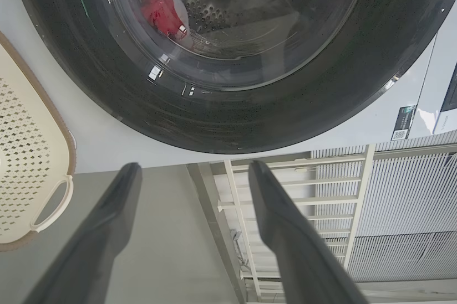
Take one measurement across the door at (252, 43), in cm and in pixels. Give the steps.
Actual size ≈ 47.8 cm
Edges: (44, 43), (427, 43)
Apparent size = 427 - 44 = 383 px
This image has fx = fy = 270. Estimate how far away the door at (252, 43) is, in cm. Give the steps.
Distance from the camera = focal length · actual size / apparent size = 270 · 47.8 / 383 = 33.7 cm
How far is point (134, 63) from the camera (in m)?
0.39
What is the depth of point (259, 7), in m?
0.40
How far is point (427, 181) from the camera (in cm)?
189.4
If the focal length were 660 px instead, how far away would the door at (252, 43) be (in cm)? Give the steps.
Distance from the camera = focal length · actual size / apparent size = 660 · 47.8 / 383 = 82.4 cm
